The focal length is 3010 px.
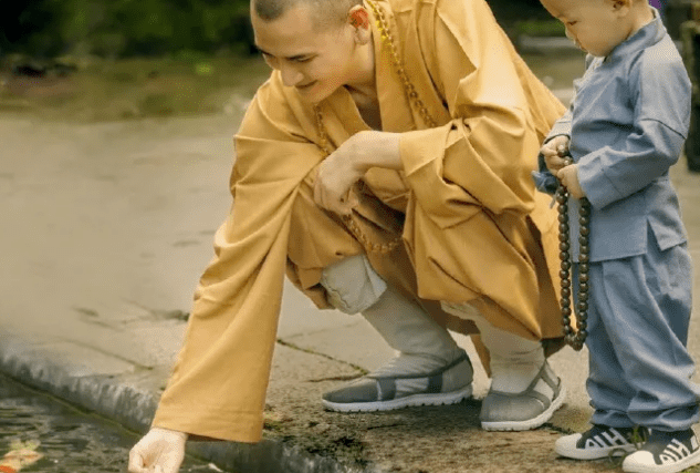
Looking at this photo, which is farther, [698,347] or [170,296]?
[170,296]

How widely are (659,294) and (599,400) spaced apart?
14.4 inches

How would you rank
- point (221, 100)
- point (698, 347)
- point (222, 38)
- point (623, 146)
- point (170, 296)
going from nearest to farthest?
point (623, 146) < point (698, 347) < point (170, 296) < point (221, 100) < point (222, 38)

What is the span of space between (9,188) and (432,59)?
6.65 meters

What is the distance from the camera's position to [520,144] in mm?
6196

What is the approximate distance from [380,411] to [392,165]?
2.93 ft

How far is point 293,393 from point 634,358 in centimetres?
172

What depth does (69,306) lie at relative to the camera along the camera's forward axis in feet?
31.0

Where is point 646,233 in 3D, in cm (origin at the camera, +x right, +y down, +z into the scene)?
(57, -1, 576)

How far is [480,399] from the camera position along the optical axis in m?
7.17

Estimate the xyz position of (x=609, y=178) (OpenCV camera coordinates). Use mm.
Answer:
(489, -108, 5649)

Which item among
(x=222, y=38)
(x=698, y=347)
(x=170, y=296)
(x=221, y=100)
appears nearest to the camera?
(x=698, y=347)

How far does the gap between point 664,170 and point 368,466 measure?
3.18ft

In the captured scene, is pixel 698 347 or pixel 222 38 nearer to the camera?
pixel 698 347

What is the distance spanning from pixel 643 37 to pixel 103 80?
13.4 metres

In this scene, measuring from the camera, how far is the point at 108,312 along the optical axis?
9187mm

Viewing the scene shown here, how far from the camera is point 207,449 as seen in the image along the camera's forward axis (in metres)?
7.20

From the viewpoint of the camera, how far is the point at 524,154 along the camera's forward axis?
6240 millimetres

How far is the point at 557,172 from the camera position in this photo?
19.3ft

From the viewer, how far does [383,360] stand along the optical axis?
25.8 ft

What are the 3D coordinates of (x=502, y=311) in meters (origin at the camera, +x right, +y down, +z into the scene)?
(0.32, 0.16, 6.39)

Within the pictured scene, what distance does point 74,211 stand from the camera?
12.1 meters

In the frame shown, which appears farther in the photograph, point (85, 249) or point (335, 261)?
point (85, 249)
